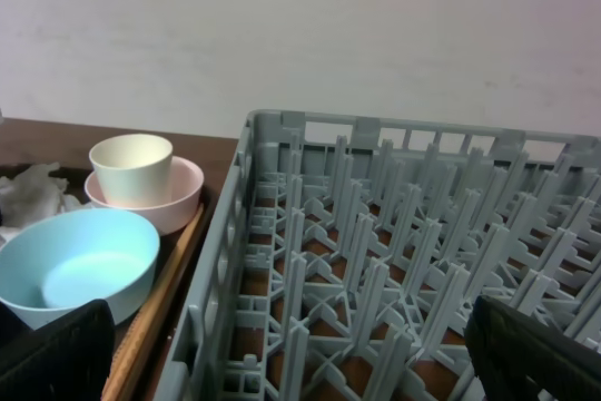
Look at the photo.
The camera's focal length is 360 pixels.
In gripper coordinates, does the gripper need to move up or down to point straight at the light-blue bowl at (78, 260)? down
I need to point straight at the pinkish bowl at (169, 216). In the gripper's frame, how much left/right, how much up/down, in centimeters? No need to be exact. left: 11 centimeters; down: 9 centimeters
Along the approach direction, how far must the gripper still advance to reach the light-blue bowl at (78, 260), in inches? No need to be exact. 8 inches
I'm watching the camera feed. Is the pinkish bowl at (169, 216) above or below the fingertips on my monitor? above
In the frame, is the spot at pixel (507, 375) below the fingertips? yes
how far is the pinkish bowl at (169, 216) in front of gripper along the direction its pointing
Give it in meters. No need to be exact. 0.24 meters
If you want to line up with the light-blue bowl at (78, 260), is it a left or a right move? left
